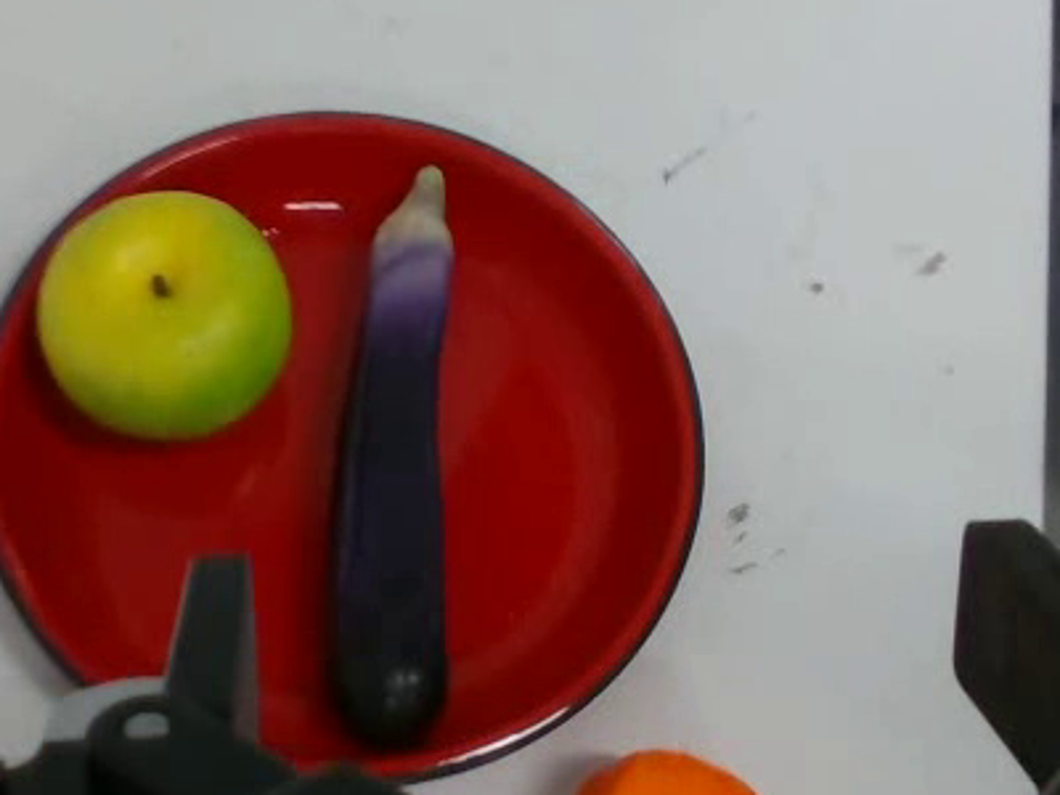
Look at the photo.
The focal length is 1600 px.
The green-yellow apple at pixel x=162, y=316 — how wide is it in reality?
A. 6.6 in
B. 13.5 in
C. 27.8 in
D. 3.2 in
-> D
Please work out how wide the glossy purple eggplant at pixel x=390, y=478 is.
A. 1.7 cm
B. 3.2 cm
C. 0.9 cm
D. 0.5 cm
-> B
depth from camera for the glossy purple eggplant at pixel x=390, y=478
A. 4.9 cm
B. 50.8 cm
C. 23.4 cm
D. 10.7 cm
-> B
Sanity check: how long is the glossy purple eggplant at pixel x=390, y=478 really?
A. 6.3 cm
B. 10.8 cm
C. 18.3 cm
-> C
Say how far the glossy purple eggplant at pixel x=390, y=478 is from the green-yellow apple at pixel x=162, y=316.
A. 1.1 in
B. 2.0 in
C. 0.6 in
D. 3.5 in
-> D
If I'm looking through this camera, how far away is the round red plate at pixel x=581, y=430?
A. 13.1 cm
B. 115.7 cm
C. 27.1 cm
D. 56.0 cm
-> D
